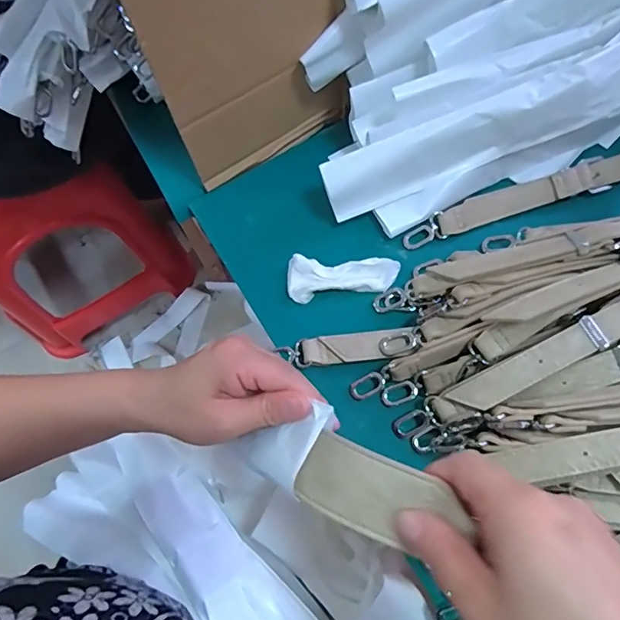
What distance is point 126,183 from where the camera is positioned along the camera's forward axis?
1.004 m

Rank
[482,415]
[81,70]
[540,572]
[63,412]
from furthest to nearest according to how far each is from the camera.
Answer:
[81,70] > [482,415] > [63,412] > [540,572]

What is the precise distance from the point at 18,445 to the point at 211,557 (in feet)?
0.579

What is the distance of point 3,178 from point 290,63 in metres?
0.515

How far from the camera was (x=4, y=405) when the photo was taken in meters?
0.320

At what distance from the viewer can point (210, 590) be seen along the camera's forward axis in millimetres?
381

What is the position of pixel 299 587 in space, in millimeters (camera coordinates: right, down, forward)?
(-10, 255, 440)

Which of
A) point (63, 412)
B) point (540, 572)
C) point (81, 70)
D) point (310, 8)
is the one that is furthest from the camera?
point (81, 70)

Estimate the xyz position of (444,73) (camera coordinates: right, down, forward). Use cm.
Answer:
(11.4, -20.0, 41.0)

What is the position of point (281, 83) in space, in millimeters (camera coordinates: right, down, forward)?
(-25, -204, 438)

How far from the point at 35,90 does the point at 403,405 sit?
476 mm

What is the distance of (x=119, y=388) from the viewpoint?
1.019 feet

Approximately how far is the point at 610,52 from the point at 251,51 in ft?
0.995

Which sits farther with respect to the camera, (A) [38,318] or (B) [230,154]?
(A) [38,318]

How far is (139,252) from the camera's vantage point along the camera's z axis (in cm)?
105.8

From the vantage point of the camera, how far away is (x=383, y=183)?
0.432 metres

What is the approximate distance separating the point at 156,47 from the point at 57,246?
3.614 ft

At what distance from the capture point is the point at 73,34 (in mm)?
440

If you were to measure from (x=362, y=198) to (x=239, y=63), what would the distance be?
152 millimetres

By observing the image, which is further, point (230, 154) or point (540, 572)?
point (230, 154)

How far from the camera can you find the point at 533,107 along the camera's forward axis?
412 millimetres

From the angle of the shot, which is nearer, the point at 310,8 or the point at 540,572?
the point at 540,572

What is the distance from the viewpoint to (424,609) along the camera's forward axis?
1.202 ft
